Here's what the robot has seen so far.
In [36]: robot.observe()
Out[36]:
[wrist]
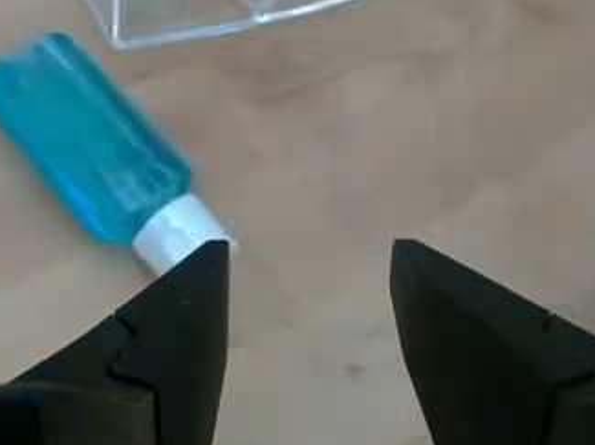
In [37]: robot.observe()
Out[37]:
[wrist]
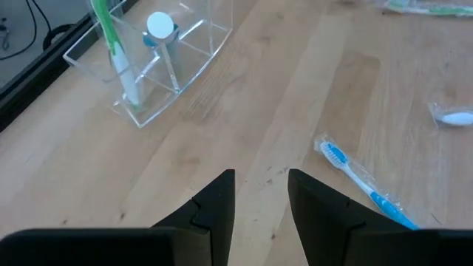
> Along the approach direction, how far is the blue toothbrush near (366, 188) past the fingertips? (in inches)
roughly 4.0 in
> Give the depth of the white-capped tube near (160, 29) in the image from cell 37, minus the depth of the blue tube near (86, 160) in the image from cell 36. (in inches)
1.9 in
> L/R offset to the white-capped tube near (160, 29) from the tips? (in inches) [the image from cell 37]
3.1 in to the left
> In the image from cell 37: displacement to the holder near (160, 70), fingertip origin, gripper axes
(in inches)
4.2 in to the left, then 1.2 in up, then 8.0 in forward
